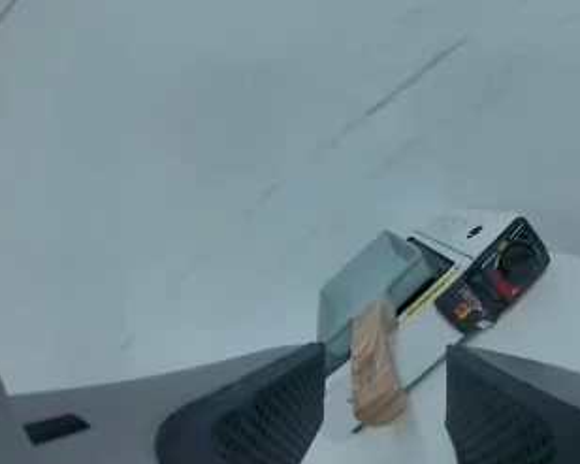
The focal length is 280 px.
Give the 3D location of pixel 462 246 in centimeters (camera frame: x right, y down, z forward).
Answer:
(20.2, 2.0, 29.7)

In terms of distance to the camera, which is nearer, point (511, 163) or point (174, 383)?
point (174, 383)

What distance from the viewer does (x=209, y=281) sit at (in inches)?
23.64

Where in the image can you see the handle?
[373, 366]

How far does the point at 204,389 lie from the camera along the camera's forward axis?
7.8 centimetres

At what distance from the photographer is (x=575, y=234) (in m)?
0.456

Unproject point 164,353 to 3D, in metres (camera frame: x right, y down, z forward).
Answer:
(-0.289, 0.267, 0.638)

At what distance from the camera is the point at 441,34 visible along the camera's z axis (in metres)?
0.470

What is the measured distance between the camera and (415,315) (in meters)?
0.278

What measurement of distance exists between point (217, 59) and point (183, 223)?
34.0cm

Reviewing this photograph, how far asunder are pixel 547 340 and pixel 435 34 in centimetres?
61.2

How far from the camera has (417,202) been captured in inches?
20.33

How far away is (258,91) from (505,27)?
58.9cm

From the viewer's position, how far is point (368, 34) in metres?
0.499

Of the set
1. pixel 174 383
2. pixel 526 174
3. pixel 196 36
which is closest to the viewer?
pixel 174 383

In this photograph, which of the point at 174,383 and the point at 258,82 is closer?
the point at 174,383

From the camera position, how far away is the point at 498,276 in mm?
248

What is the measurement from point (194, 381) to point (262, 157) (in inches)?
20.17
